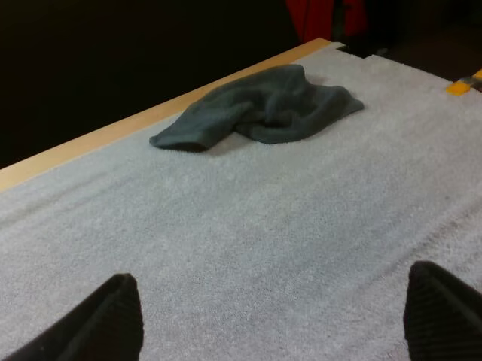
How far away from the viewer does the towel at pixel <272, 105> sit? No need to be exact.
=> 68 cm
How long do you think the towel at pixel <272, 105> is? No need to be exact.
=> 27 cm
